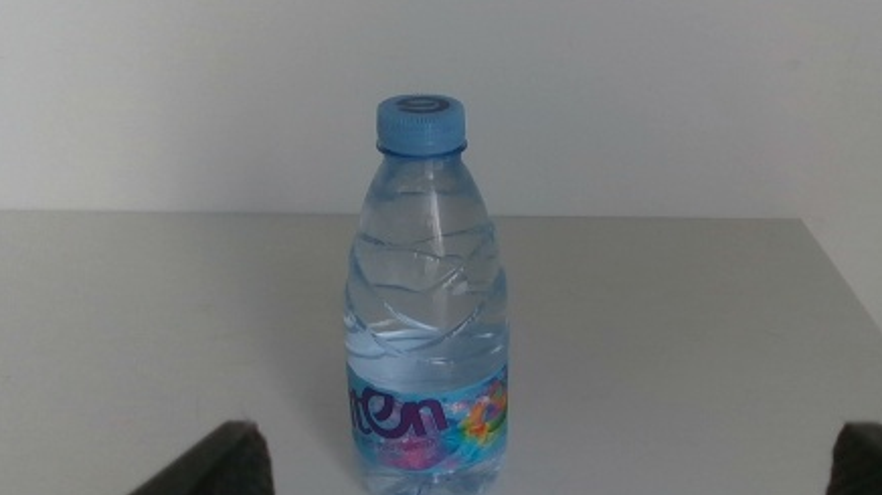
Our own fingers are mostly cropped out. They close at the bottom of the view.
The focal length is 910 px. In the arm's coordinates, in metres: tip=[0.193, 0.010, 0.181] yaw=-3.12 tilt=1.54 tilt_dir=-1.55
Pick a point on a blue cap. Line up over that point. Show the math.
Blue cap: at (417, 118)
Where the gripper would land: below the image
Gap right in the image ≈ -0.038 m
Gap up in the image ≈ 0.215 m
Image right, in the arm's axes = (cos(yaw), sin(yaw)) = (cos(-3.12), sin(-3.12)) = (-1.000, -0.022)
Image up, in the arm's axes = (-sin(yaw), cos(yaw)) = (0.022, -1.000)
Move = gap right × image right + gap up × image up = -0.038 × (-1.000, -0.022) + 0.215 × (0.022, -1.000) = (0.043, -0.214) m
Goal = tip + move = (0.193, 0.010) + (0.043, -0.214) = (0.236, -0.204) m
Distance to move = √(0.043² + (-0.214)²) = 0.218 m
Lined up before moving (within 0.02 m)? 0.218 ≥ 0.02, so no
